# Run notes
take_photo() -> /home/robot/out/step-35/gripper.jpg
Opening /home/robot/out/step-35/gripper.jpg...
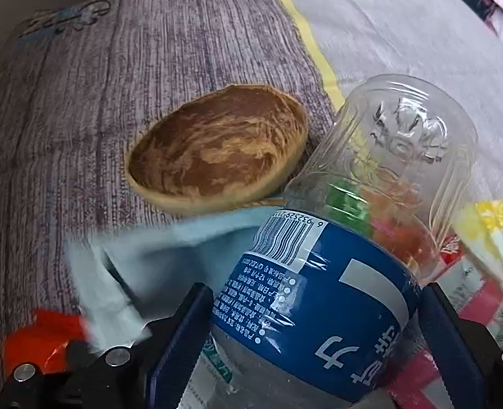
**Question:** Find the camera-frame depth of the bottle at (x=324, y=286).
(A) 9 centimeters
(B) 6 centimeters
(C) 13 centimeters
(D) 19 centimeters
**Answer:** A

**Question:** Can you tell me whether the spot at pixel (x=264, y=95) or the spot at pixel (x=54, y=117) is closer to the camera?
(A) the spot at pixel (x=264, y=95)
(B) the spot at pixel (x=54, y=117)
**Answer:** A

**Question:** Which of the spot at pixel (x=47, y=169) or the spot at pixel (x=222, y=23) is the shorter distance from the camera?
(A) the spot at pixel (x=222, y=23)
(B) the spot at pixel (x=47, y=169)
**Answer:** B

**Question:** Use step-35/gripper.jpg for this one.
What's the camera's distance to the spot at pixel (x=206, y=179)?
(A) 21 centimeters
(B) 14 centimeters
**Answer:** A

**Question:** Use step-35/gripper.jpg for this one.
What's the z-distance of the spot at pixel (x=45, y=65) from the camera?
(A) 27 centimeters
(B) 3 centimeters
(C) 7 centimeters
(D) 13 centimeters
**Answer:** A

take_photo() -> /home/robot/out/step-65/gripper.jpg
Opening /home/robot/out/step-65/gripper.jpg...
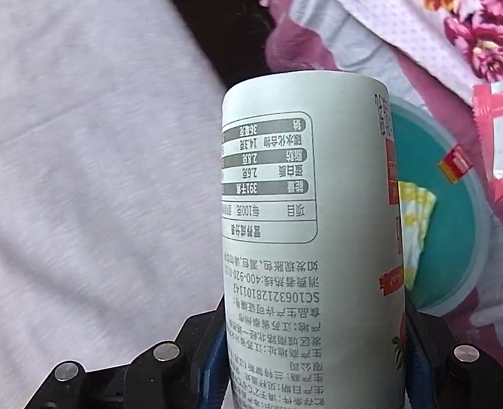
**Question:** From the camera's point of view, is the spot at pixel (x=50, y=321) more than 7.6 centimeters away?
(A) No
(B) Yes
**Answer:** B

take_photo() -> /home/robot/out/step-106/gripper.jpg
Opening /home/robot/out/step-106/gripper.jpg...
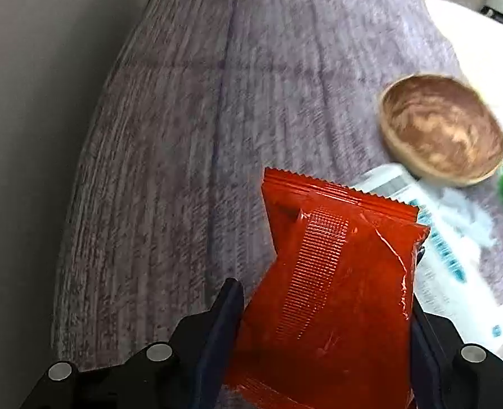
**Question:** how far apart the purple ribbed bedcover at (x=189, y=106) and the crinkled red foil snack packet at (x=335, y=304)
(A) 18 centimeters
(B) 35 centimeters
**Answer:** A

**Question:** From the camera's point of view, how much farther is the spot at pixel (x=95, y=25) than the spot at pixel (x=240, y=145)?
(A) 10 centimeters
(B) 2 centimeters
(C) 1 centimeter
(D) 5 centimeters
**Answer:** A

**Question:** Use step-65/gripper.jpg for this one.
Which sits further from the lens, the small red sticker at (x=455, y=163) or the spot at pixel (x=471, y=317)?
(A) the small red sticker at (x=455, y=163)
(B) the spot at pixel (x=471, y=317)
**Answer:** B

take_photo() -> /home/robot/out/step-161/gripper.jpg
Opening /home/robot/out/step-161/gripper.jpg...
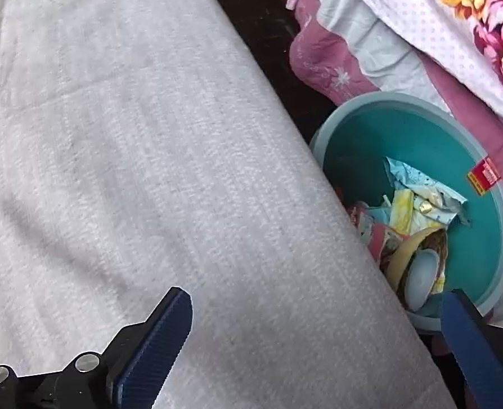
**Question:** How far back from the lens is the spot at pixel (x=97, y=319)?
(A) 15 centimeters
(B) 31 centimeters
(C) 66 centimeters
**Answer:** A

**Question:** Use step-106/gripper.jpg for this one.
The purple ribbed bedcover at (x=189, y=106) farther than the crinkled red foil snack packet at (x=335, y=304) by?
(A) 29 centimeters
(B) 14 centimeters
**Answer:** B

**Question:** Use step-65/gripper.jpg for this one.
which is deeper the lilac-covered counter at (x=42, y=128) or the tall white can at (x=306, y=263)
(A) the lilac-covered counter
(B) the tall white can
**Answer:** A

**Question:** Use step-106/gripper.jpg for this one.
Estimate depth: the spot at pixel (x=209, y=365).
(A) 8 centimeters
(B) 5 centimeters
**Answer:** A

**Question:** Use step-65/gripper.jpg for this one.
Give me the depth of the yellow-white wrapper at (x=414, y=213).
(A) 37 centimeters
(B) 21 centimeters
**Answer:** A

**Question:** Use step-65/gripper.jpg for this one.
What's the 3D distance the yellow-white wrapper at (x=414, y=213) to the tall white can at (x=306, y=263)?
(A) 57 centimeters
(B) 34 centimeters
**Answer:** B

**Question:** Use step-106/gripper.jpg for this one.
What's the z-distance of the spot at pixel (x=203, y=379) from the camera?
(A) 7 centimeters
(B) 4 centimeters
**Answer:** A

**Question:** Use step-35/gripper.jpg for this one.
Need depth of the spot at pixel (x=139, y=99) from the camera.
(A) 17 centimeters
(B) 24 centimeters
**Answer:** B

